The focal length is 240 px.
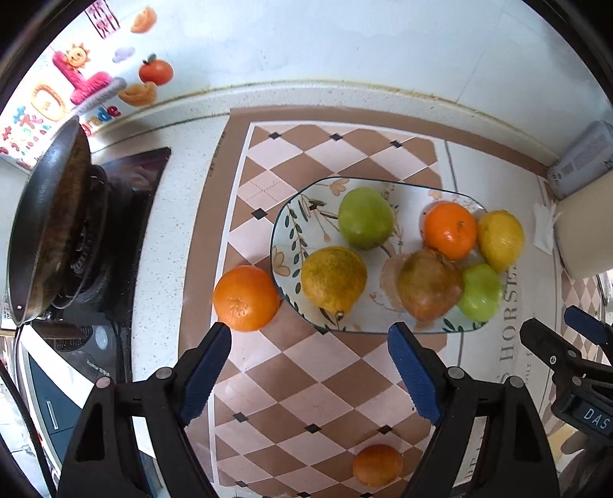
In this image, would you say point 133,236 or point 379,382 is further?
point 133,236

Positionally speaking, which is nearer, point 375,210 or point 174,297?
point 375,210

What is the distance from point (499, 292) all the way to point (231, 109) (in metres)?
0.43

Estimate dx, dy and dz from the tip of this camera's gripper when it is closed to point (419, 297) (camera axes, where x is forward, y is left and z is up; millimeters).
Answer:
(50, -93, 4)

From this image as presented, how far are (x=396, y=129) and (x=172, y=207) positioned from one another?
0.33m

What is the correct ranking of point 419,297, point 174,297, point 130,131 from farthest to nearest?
1. point 130,131
2. point 174,297
3. point 419,297

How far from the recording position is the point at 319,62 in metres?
0.22

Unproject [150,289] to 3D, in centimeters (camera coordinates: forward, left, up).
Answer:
(25.4, 20.5, -3.7)

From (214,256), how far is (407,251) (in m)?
0.22

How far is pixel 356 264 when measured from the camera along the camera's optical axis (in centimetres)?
18.9

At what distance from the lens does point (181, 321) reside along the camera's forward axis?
0.797ft

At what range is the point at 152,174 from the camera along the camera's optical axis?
0.29 m

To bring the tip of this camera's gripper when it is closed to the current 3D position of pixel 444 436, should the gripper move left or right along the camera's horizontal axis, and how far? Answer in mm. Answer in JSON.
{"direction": "right", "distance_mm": 38}

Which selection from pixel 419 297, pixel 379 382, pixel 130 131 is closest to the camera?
pixel 419 297

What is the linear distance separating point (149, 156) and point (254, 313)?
320 mm

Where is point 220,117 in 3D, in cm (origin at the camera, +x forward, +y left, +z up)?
(30.3, 13.9, 22.5)

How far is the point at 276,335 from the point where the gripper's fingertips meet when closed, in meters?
0.12

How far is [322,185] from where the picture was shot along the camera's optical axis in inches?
9.47

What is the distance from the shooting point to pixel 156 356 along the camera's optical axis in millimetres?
236

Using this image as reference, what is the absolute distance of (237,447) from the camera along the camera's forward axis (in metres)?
0.21

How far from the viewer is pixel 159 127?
0.31 m

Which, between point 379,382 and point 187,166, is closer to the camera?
point 379,382

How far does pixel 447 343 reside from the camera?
0.730ft

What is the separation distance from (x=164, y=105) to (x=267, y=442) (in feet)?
1.67

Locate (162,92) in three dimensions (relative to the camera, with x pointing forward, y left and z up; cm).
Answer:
(24.7, 23.3, 26.7)

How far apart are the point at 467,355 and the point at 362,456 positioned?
166mm

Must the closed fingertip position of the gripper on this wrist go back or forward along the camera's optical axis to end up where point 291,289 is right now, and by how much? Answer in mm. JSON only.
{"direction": "forward", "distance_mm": 92}
